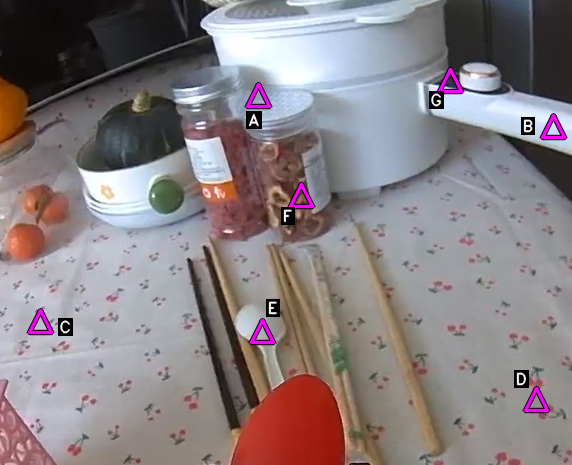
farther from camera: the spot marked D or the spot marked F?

spot marked F

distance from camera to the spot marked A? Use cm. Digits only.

44.2

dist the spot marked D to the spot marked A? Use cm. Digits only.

31.9

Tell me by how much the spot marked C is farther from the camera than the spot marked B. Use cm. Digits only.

5.9

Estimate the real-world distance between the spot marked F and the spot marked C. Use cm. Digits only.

25.5

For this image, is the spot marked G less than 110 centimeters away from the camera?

Yes.

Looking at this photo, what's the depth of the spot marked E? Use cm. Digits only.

35.8

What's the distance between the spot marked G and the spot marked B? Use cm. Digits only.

10.5

